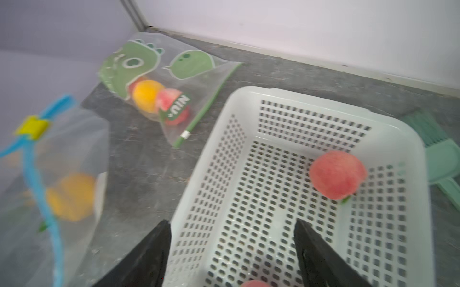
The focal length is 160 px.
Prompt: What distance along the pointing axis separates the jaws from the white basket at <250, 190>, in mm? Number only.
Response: 169

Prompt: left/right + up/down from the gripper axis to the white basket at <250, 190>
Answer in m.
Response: right: 0.033; down: 0.128

